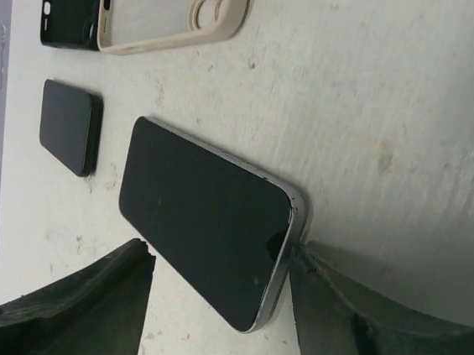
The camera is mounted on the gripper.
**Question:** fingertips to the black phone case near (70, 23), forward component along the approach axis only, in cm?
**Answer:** 25.5 centimetres.

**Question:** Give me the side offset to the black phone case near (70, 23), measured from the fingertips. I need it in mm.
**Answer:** 144 millimetres to the left.

